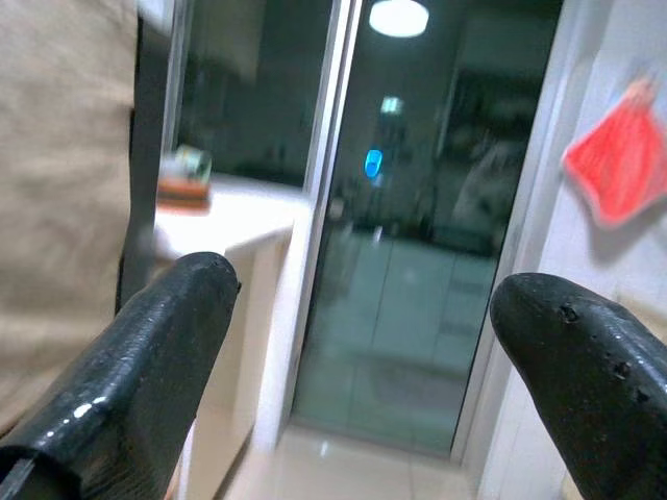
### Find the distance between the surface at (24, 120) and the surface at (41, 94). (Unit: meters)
0.030

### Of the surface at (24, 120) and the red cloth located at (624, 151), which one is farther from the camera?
red cloth located at (624, 151)

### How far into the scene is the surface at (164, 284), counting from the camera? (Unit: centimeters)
7.8

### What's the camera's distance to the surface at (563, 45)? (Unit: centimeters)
108.2

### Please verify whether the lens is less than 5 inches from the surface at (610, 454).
yes

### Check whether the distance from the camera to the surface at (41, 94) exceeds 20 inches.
no

